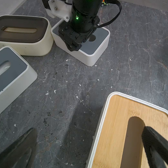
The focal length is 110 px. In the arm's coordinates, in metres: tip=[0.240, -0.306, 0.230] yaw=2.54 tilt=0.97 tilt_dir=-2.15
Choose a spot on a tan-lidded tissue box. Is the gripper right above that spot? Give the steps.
Tan-lidded tissue box: at (116, 132)
Spot straight below the gripper: (92, 136)
Offset right in the image ≈ 0.043 m
Offset up in the image ≈ 0.005 m
Image right, in the arm's axes = (cos(yaw), sin(yaw)) = (cos(2.54), sin(2.54)) = (-0.824, 0.566)
Image up, in the arm's axes = (-sin(yaw), cos(yaw)) = (-0.566, -0.824)
Move = offset right × image right + offset up × image up = 0.043 × (-0.824, 0.566) + 0.005 × (-0.566, -0.824) = (-0.038, 0.020) m
Goal = tip + move = (0.240, -0.306) + (-0.038, 0.020) = (0.202, -0.286) m
Distance to move = √((-0.038)² + 0.020²) = 0.043 m
Lined up (within 0.02 m)? 0.043 ≥ 0.02, so no
